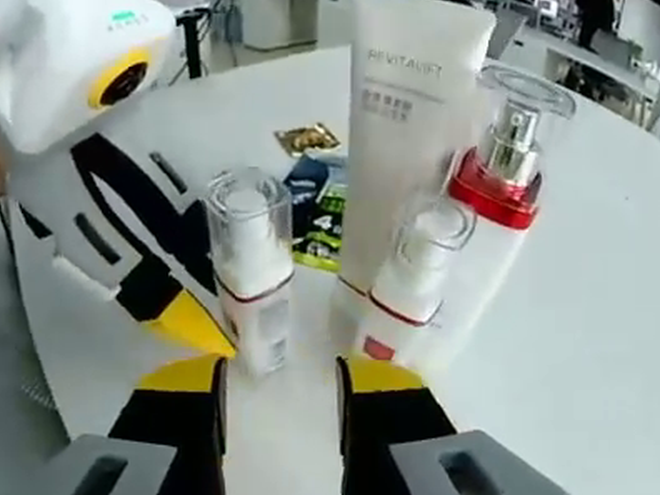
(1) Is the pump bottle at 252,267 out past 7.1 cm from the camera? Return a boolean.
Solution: True
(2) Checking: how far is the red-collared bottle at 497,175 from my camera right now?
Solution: Around 11.9 cm
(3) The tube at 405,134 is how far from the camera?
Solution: Around 13.7 cm
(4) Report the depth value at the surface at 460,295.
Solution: Around 15.1 cm
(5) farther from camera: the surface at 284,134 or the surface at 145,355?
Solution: The surface at 284,134
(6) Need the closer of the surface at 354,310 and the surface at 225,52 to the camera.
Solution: The surface at 354,310
